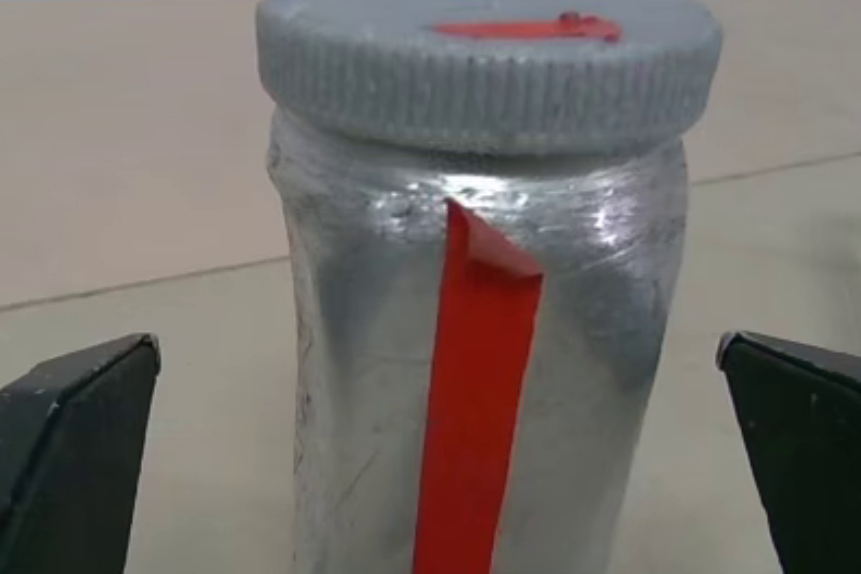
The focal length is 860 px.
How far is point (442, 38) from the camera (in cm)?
7.5
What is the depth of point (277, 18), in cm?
8.0
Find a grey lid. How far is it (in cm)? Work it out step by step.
Pixel: (351, 55)
Edges: (258, 40), (714, 65)
Apparent size = √((714 − 258)² + (65 − 40)²) = 457 px
Physical size ≈ 4.2 cm
Depth = focal length × physical size / apparent size = 860 × 4.2 / 457 = 7.9 cm
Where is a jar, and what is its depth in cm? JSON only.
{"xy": [501, 96], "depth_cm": 7.4}
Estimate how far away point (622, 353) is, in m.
0.091
